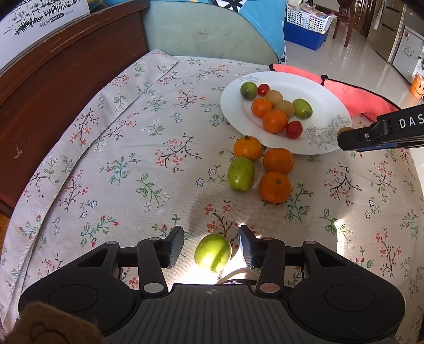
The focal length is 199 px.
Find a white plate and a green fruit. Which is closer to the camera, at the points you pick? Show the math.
White plate: pixel (328, 100), depth: about 27.3 cm
Green fruit: pixel (240, 173), depth: about 19.2 cm
Compare the depths: 19.2 < 27.3
Answer: green fruit
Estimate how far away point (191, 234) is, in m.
0.18
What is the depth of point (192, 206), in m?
0.20
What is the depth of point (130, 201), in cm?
20.4
